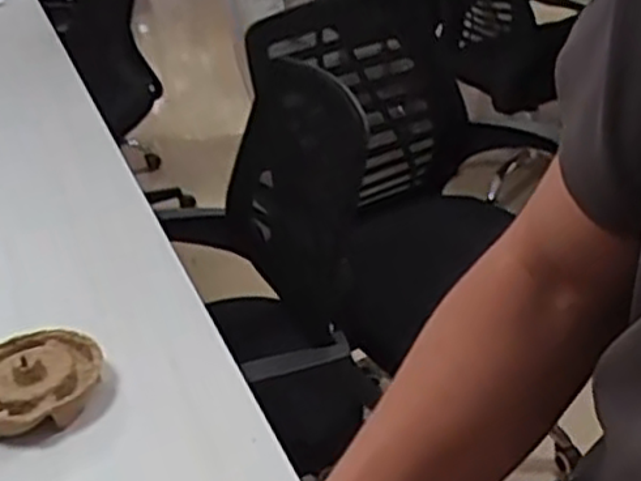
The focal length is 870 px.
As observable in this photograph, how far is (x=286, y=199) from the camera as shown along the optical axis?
1.53m

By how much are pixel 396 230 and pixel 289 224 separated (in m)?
0.28

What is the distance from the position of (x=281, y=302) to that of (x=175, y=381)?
62.1 centimetres

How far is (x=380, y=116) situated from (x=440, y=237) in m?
0.33

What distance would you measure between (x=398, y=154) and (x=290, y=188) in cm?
26.4

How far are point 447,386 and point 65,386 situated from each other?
2.118 feet

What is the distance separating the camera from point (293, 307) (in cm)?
165.4

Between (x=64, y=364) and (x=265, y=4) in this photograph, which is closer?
(x=64, y=364)

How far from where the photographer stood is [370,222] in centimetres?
169.1

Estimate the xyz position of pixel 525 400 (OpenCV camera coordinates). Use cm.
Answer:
(10.5, 8.2, 44.1)

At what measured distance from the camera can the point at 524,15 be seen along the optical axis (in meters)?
2.31

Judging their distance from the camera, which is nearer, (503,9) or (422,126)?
(422,126)

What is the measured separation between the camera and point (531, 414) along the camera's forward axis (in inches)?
17.64

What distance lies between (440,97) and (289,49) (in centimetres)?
35.1

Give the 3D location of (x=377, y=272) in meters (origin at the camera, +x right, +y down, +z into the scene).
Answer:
(0.116, 0.064, 1.750)

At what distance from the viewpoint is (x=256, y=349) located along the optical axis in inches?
64.37

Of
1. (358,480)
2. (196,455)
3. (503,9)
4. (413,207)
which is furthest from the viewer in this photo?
(503,9)

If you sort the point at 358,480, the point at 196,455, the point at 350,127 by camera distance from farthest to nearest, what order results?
the point at 350,127 > the point at 196,455 > the point at 358,480

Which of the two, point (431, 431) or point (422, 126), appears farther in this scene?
point (422, 126)

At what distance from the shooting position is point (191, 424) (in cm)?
95.8

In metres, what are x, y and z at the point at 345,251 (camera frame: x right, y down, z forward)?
(0.048, 0.021, 1.678)

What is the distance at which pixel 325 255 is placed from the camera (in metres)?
1.65

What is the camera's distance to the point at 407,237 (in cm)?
177.6
